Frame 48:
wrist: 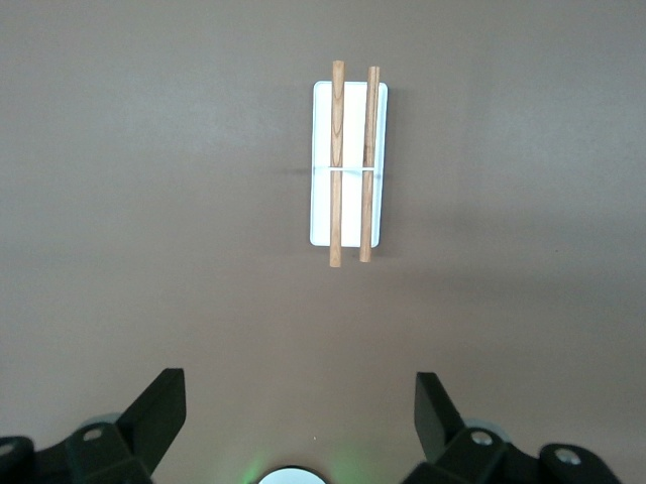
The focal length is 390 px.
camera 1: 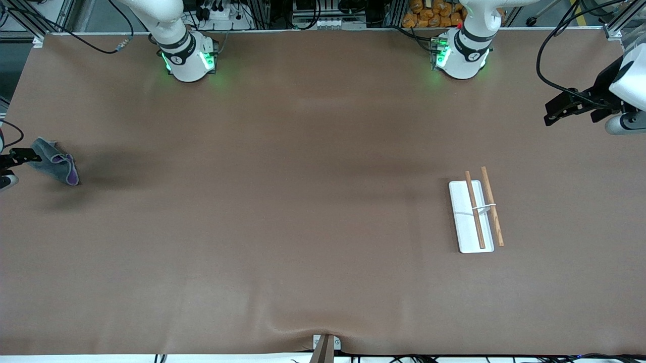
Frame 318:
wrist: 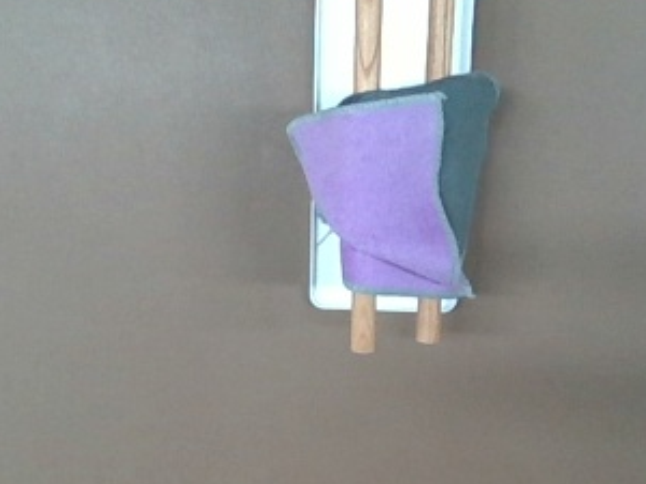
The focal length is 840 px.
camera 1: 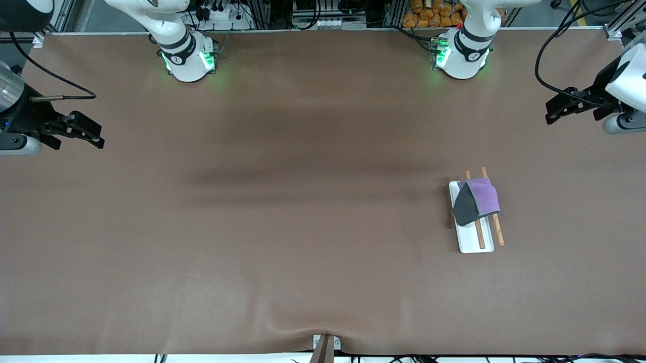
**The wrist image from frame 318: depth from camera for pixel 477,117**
About 51.2 cm

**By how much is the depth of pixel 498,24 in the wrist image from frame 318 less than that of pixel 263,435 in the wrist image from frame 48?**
10.6 cm

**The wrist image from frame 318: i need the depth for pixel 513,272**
About 60.1 cm

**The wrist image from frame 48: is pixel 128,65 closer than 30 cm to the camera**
No

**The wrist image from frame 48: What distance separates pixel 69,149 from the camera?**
About 59.8 cm

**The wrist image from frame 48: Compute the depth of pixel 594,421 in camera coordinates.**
About 65.7 cm

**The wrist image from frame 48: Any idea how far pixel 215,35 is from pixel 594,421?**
About 86.3 cm

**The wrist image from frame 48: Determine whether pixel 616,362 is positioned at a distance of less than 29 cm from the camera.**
No

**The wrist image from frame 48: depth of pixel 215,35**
About 55.8 cm

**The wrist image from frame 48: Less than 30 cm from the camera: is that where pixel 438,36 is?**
No

